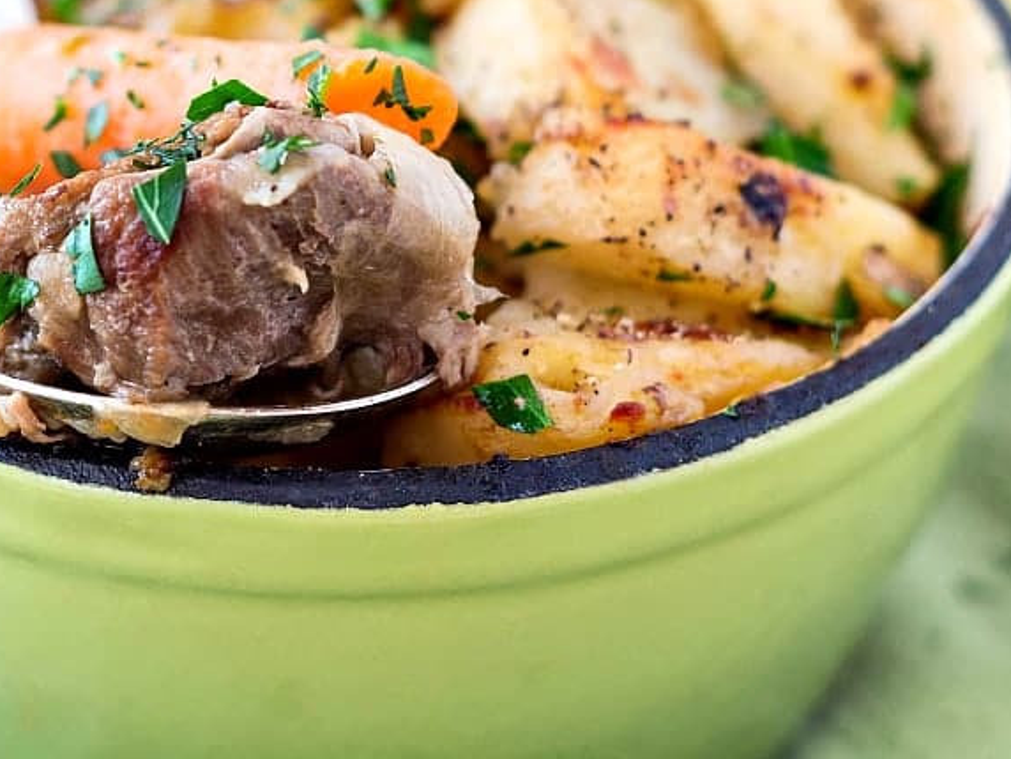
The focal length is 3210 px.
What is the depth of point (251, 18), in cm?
31.7
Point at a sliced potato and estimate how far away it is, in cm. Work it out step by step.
Location: (709, 223)
Edges: (486, 181), (939, 269)
Apparent span = √((939 - 486)² + (269 - 181)²) = 461 px
True span ≈ 4.1 cm
Depth = focal length · true span / apparent span = 3210 · 4.1 / 461 = 28.5 cm
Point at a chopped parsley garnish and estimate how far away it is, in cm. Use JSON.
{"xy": [161, 200], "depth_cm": 24.8}
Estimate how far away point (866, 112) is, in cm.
32.0
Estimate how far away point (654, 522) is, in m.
0.27
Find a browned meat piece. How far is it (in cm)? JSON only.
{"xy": [239, 264], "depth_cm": 25.0}
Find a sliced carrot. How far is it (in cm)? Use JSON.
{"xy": [152, 92], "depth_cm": 28.5}
